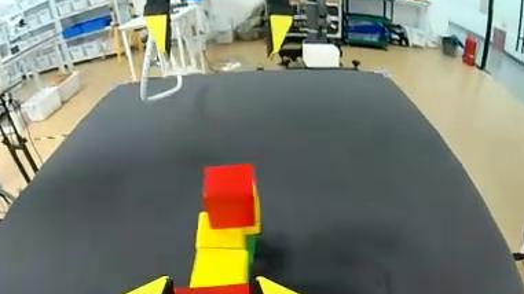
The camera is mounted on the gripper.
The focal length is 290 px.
Moving the yellow cube at 216,267 toward the red cube at 228,191: up or down, as seen in the picture?
A: down B: up
Answer: B
Is the red cube at 228,191 slimmer than 70 millimeters?
A: Yes B: No
Answer: A
